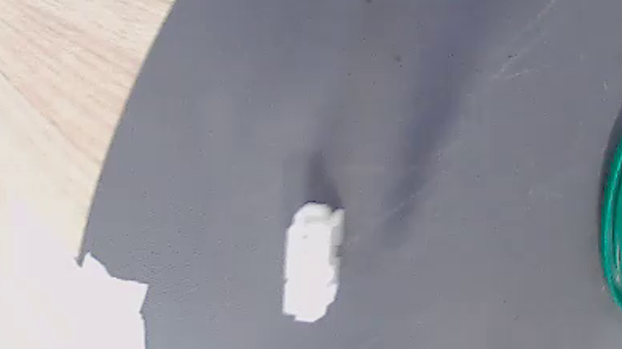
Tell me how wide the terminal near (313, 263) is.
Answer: 1.6 centimeters
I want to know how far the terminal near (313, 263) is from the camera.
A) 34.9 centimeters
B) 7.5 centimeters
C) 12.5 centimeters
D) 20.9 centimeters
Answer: C) 12.5 centimeters
